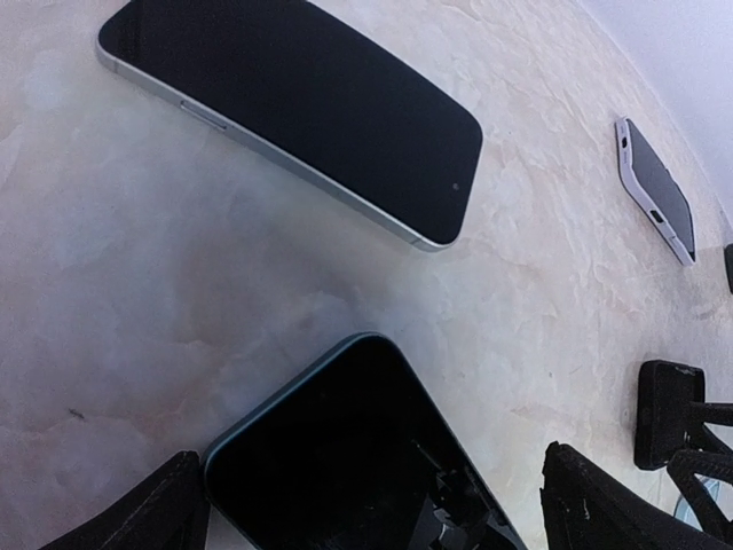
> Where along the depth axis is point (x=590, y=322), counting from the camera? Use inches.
The camera is 7.8 in from point (x=590, y=322).
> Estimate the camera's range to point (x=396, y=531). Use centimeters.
Looks like 11.4 cm.
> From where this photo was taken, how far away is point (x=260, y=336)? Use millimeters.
114 mm, roughly.
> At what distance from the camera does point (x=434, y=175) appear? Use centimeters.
Roughly 14.3 cm from the viewpoint.
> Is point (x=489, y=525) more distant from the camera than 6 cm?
Yes
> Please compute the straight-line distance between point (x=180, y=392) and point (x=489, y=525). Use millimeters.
Estimated: 124 mm.
